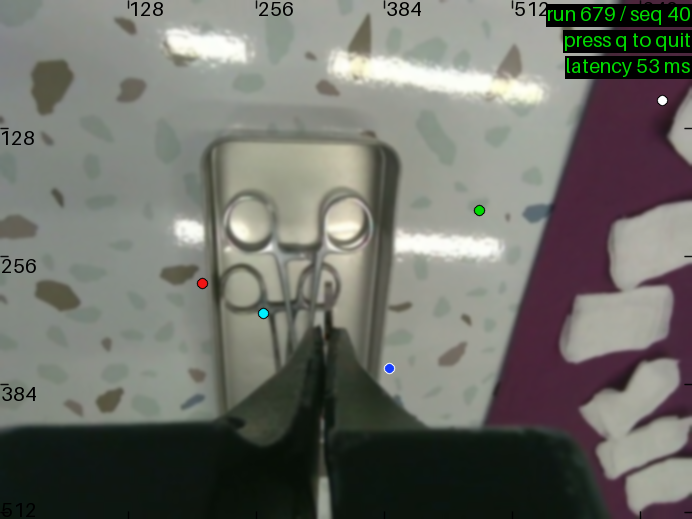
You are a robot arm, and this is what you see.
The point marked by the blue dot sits 26.9 cm from the camera.
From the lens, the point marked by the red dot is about 22.6 cm away.
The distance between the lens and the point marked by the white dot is 22.4 cm.
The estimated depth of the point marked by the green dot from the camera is 23.6 cm.
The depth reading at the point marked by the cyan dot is 23.8 cm.
